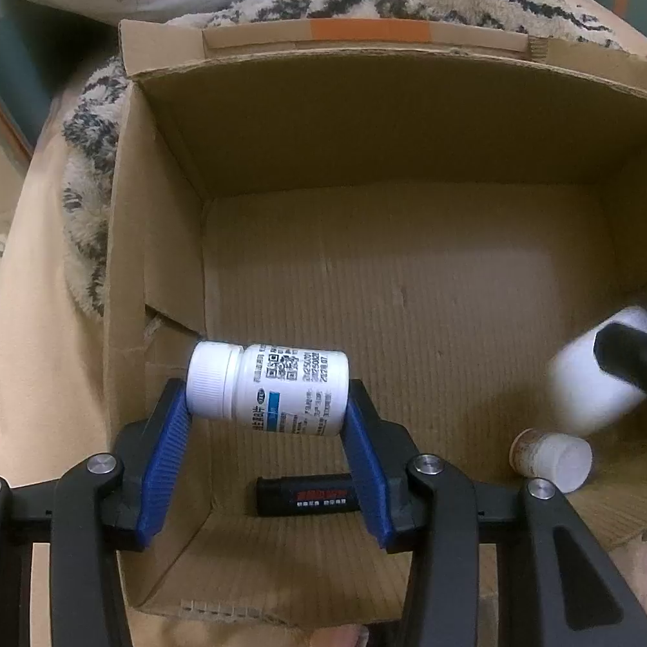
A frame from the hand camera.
Q: What length does the white pill bottle @ [260, 387] have?
A: 4.4 cm
Q: Grasp planning: width of the white pill bottle @ [260, 387]?
A: 2.5 cm
Q: Checking: how far is the white pill bottle @ [260, 387] from my camera right now?
A: 10.5 cm
Q: What is the depth value of the beige bedsheet @ [37, 396]?
A: 22.2 cm
Q: Please give distance of the white pill bottle @ [260, 387] from the cardboard box @ [431, 201].
A: 16.7 cm
Q: Let me know the depth of the cardboard box @ [431, 201].
A: 21.6 cm
